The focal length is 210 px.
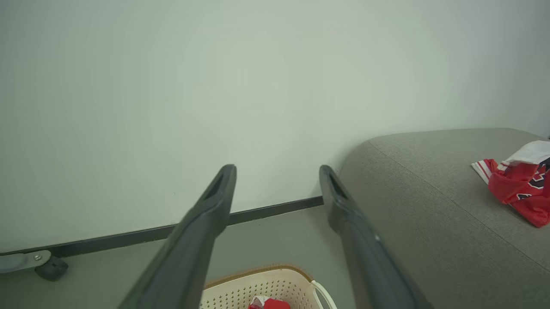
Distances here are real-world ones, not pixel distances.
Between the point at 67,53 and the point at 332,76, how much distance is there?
20.79 inches

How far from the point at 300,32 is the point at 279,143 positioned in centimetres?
26.5

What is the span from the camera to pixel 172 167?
19.47 inches

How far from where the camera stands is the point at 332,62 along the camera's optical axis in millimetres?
503

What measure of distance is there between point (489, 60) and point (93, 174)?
4.065 ft

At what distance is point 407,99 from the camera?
65.8cm

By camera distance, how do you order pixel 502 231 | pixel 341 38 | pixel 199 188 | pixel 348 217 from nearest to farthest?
pixel 348 217, pixel 502 231, pixel 341 38, pixel 199 188

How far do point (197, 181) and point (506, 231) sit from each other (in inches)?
25.74

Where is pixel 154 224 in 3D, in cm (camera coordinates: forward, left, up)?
(56.4, 33.9, -16.9)

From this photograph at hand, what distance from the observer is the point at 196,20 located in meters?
0.36

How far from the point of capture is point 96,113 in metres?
0.38

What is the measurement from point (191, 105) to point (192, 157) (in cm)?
12.8

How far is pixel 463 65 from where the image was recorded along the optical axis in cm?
66.1

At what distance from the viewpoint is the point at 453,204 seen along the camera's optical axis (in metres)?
0.41

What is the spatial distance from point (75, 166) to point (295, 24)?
1.786 feet

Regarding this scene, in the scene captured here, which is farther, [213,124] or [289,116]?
[289,116]

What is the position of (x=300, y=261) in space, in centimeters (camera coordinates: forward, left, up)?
(59.7, -6.9, -28.3)

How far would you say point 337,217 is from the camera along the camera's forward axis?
0.09m

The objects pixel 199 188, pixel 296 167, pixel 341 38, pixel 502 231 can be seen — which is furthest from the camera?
pixel 296 167

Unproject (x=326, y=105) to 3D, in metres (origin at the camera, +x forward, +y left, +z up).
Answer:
(0.565, -0.136, 0.158)

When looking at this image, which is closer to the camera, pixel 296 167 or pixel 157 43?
pixel 157 43

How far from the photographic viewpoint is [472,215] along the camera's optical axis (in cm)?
38.6
